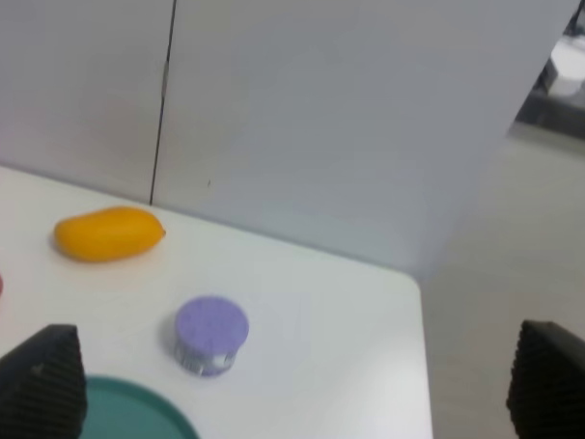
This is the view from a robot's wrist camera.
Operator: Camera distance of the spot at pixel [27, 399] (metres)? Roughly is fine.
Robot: Close to 0.09 metres.
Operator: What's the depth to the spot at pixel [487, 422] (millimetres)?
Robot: 1118 millimetres.
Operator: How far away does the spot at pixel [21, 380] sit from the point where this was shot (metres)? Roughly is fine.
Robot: Maybe 0.09 metres.
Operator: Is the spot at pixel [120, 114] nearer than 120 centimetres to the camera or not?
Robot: Yes.
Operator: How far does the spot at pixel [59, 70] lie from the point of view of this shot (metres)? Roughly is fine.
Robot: Looks like 0.69 metres.
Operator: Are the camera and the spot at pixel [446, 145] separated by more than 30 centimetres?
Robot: Yes.
